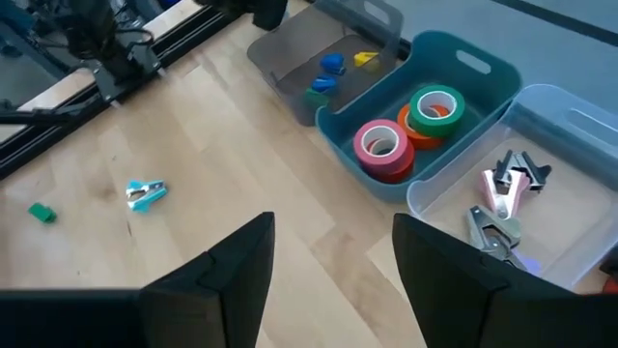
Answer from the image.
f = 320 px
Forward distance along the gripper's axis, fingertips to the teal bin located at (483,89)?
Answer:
~29.6cm
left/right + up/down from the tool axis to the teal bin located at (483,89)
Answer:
20.3cm to the right, then 1.8cm up
